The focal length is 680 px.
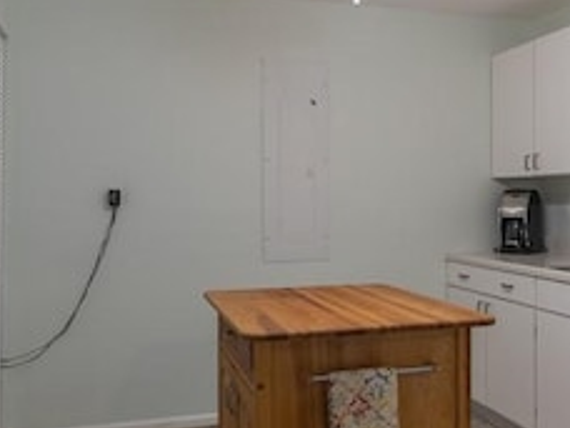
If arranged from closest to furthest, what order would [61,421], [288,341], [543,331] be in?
[288,341] < [543,331] < [61,421]

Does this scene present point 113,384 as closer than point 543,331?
No

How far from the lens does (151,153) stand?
12.0 ft

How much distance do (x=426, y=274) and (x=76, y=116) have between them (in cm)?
214

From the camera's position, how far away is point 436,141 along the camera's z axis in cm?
403

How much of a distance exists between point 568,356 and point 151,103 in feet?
7.91

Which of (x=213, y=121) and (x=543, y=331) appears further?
(x=213, y=121)

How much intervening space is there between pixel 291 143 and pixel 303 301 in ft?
5.53

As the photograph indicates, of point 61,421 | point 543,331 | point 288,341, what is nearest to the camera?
point 288,341

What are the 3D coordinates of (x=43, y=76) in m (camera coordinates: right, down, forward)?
(-1.19, -0.70, 3.53)

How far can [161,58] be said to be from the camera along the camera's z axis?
3.66m

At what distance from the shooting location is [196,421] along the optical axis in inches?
148

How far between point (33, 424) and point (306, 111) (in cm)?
215

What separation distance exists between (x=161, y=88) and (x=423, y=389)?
231cm

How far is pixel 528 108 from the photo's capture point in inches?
144

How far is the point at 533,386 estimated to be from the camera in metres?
3.13

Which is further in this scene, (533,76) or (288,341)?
(533,76)

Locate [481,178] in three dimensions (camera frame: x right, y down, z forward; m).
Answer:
(1.23, -0.22, 4.10)

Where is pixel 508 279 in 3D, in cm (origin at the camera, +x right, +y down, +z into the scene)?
(114, 33, 334)

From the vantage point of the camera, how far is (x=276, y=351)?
189cm

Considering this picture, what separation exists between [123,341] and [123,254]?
1.50ft

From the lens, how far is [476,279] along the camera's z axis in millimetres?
3687

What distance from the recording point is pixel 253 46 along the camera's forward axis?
148 inches
